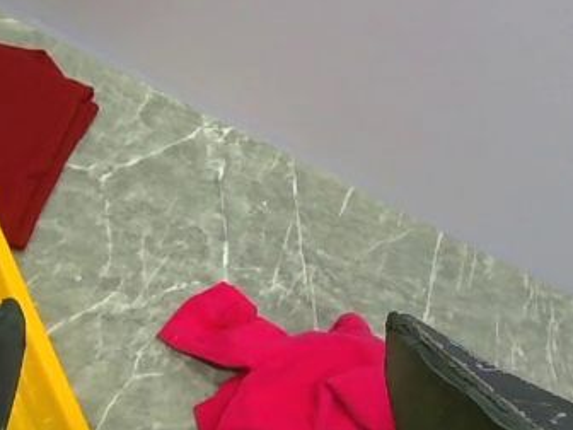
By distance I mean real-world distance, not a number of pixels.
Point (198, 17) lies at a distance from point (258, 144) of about 17 cm.
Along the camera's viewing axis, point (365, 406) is 57 cm out.
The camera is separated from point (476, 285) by 90 cm.
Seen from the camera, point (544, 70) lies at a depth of 73 cm.
